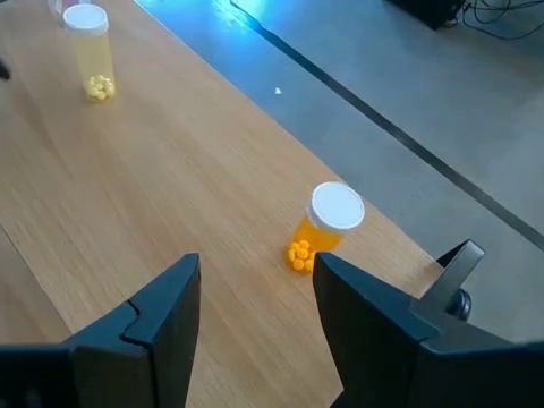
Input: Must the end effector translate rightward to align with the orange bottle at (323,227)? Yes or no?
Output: Yes
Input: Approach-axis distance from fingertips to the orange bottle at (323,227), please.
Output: 2.4 in
